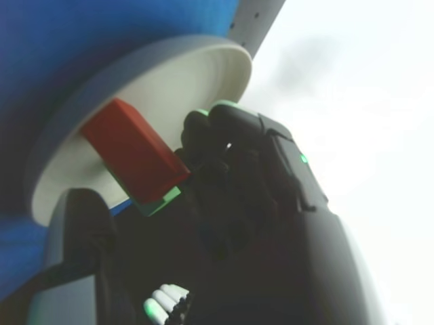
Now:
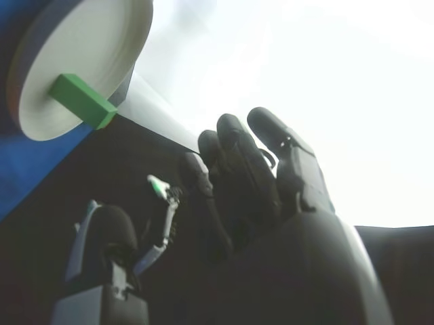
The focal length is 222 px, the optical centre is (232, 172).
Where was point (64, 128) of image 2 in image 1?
[118, 197]
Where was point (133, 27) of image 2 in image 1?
[224, 92]
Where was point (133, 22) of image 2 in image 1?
[225, 88]
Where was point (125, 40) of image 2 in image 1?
[210, 105]
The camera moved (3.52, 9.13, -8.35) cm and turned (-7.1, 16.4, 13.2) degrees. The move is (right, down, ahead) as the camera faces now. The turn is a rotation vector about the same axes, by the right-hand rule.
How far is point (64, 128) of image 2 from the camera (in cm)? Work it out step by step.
Same point in image 1: (118, 197)
Lens distortion: small
Corrected for the turn = (118, 197) rotated by (7.1, -16.4, -13.2) degrees = (32, 211)
Parallax in y = 211 - 128 = 83 px
Pixels from centre = 211 - 172 = 39 px
Depth = (focal length * move down - pixels from centre * move ahead) / parallax = (222 * 9.13 - 39 * (-8.35)) / 83 = (2026.86 - (-325.65)) / 83 = 2352.51 / 83 = 28.3 cm
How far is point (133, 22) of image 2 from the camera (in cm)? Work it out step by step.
Same point in image 1: (225, 88)
Lens distortion: small
Corrected for the turn = (225, 88) rotated by (7.1, -16.4, -13.2) degrees = (131, 60)
Parallax in y = 60 - 22 = 38 px
Pixels from centre = 60 - 172 = -112 px
Depth = (focal length * move down - pixels from centre * move ahead) / parallax = (222 * 9.13 - (-112) * (-8.35)) / 38 = (2026.86 - 935.2) / 38 = 1091.66 / 38 = 28.7 cm
